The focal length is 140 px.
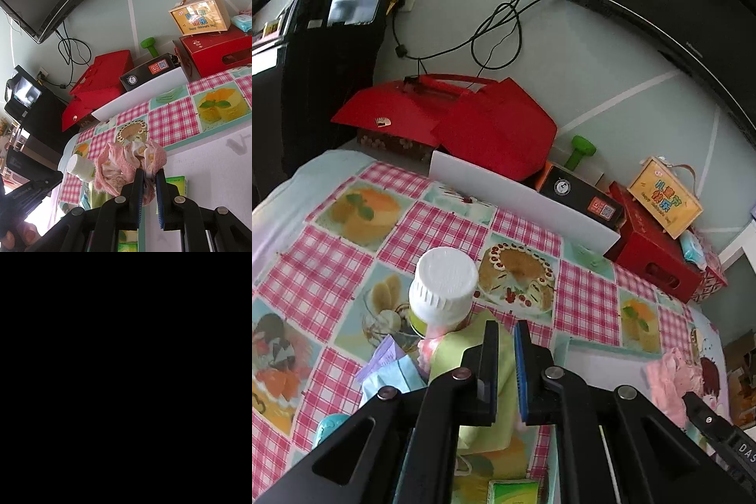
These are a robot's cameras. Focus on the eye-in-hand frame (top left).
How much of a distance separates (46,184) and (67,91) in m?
0.84

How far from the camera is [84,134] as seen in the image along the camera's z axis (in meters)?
0.58

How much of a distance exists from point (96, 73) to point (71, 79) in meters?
0.34

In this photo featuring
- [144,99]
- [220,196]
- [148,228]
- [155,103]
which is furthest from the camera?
[144,99]

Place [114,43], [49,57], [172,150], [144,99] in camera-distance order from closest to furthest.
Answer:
1. [172,150]
2. [144,99]
3. [114,43]
4. [49,57]

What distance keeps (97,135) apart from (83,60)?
485 mm

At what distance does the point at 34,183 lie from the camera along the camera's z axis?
15.6 cm

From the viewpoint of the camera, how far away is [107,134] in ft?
1.50

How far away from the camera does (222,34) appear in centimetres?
32.4

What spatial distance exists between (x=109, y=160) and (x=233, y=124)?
19.9cm

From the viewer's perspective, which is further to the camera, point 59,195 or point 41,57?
point 41,57

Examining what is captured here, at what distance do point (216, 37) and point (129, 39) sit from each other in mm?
406

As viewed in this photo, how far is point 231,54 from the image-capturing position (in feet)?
0.99

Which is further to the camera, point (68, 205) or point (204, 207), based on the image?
point (68, 205)

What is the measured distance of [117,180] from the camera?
0.12 metres

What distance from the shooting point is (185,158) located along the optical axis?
23.2 cm

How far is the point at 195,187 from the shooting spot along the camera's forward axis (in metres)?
0.19

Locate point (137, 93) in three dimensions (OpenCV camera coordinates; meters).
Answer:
(0.036, -0.108, 0.462)

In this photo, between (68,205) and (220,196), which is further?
(68,205)

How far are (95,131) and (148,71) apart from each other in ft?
0.94

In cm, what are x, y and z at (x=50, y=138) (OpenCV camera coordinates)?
(-45.2, 6.3, 74.4)

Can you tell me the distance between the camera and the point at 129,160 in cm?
12.5

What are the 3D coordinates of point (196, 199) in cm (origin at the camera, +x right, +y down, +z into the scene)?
(10.6, 11.4, 17.4)
